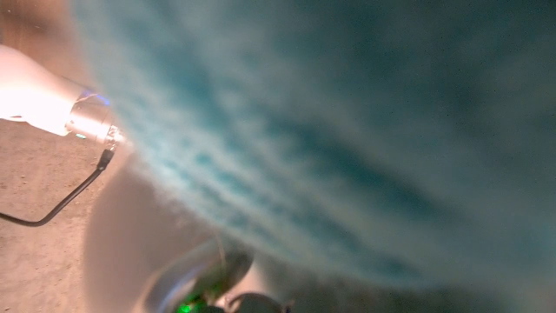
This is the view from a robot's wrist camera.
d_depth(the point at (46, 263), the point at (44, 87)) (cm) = 40
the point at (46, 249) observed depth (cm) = 67
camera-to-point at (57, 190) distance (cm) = 72
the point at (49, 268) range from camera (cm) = 67
